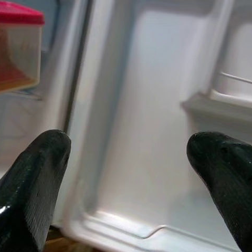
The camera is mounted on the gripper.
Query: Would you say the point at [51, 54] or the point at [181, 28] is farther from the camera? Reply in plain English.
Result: The more distant is the point at [51, 54].
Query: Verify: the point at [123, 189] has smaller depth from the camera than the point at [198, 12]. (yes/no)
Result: No
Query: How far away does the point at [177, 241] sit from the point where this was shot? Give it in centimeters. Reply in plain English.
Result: I'd estimate 26.8 centimeters.
